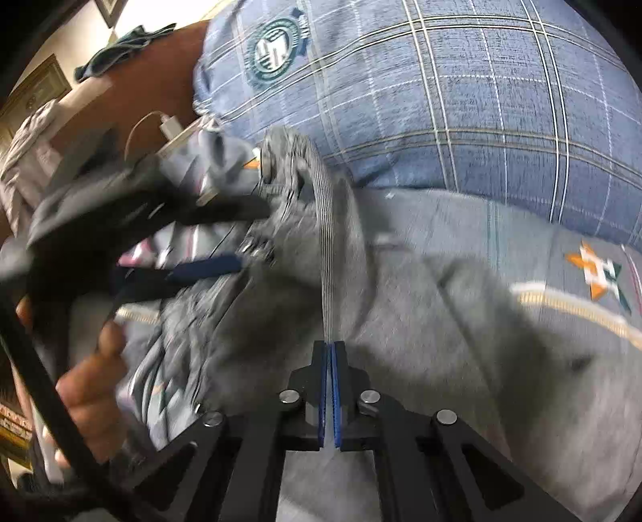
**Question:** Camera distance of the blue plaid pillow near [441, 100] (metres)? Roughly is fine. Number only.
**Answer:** 0.21

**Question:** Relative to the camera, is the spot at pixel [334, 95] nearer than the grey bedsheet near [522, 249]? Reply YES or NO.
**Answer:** NO

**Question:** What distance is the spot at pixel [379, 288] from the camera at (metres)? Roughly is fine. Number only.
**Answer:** 0.19

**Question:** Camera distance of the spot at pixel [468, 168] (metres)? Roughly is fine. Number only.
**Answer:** 0.25

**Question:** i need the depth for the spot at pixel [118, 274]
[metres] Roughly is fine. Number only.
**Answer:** 0.13

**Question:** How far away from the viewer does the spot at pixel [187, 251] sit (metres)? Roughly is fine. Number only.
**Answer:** 0.33

